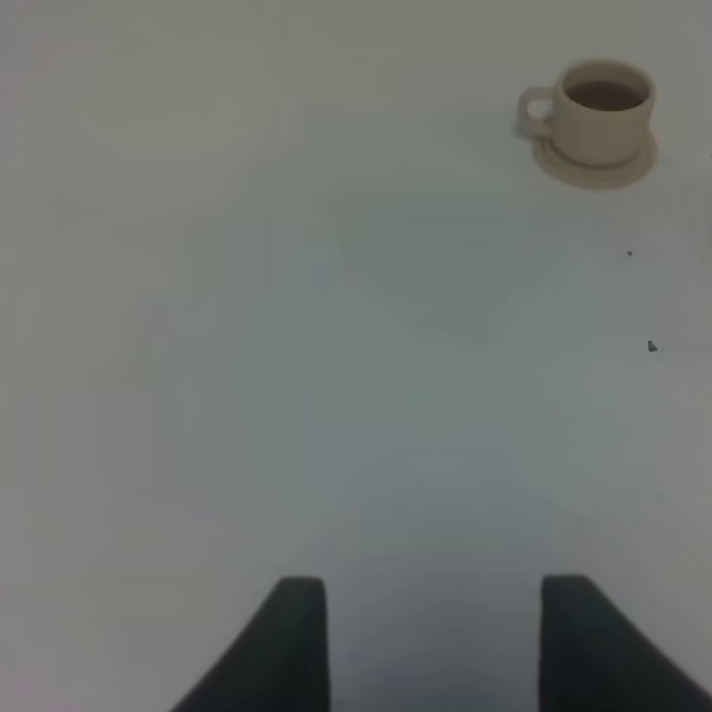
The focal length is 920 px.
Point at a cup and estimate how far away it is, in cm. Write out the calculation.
Position in the image: (603, 99)
Edges: (587, 63), (587, 165)
Size in the image = 165 - 63 = 102 px
Actual size: about 5.8 cm
Distance from the camera = focal length * actual size / size in the image = 920 * 5.8 / 102 = 52.3 cm
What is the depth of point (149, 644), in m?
0.367
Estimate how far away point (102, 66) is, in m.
0.607
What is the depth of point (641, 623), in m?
0.369
